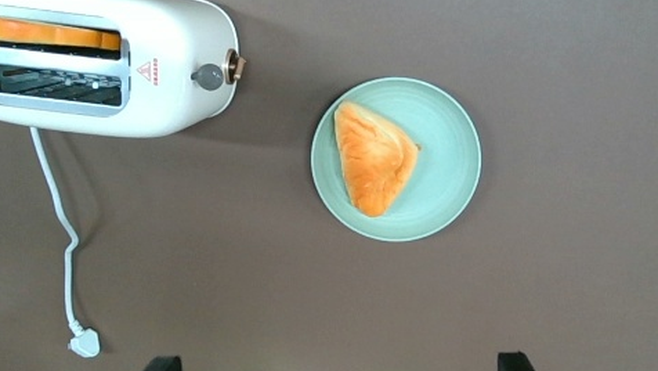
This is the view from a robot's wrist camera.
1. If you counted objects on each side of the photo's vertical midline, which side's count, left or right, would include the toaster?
Left.
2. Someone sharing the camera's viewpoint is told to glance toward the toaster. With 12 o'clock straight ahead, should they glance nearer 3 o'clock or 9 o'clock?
9 o'clock.
